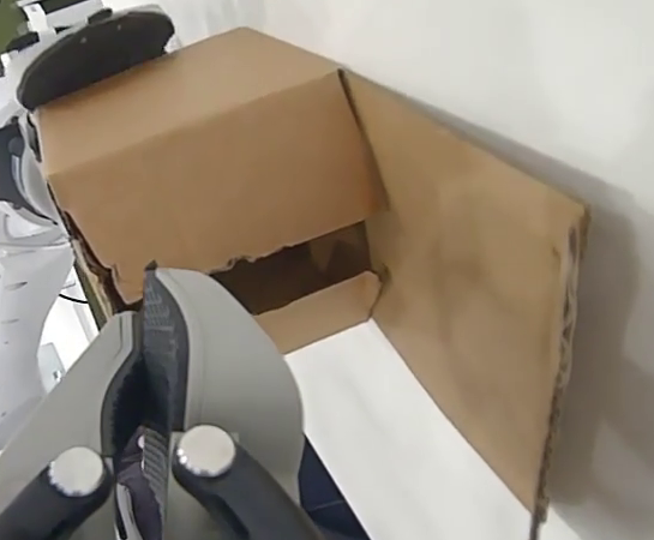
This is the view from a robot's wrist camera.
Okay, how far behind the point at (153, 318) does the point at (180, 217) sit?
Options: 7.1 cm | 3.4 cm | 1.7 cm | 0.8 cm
3.4 cm

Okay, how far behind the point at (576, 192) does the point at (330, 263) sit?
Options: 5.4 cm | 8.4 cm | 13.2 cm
8.4 cm

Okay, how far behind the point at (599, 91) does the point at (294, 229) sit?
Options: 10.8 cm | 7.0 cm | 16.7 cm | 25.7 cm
7.0 cm

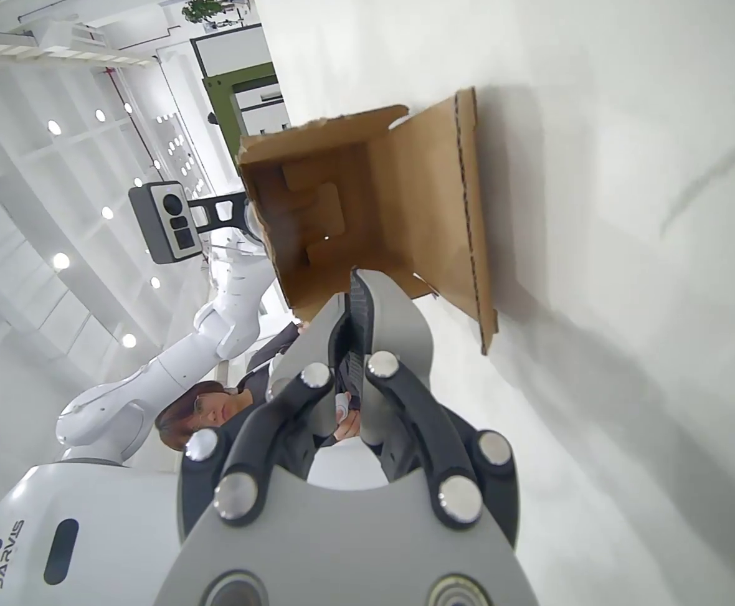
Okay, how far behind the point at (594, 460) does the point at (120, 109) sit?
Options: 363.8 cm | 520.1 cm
520.1 cm

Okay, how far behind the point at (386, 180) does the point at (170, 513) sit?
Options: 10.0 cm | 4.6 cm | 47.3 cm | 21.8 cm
21.8 cm

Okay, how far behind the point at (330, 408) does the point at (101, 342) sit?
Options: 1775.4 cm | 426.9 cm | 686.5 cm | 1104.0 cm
426.9 cm

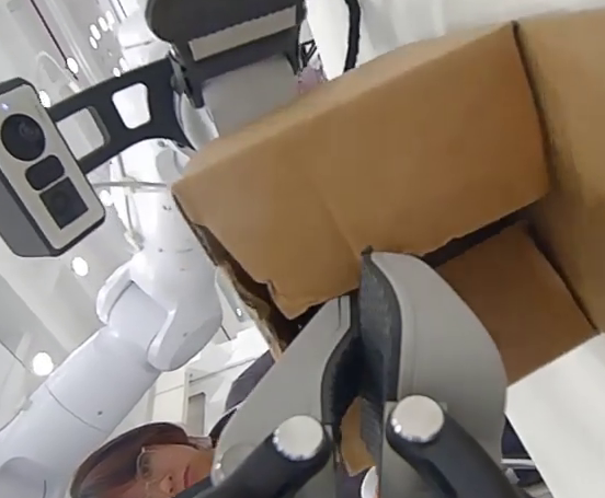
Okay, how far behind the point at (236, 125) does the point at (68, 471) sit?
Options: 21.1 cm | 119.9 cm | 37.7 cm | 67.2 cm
37.7 cm

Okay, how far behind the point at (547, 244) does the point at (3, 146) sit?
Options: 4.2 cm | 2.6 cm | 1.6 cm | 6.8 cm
6.8 cm

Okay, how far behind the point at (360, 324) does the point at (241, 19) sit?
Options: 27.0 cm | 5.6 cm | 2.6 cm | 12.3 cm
5.6 cm

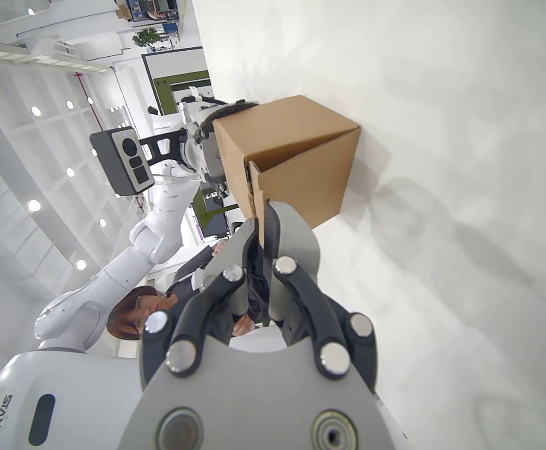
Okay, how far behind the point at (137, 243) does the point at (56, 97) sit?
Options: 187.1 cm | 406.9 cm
406.9 cm

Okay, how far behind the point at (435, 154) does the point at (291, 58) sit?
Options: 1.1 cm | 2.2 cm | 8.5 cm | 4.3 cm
8.5 cm

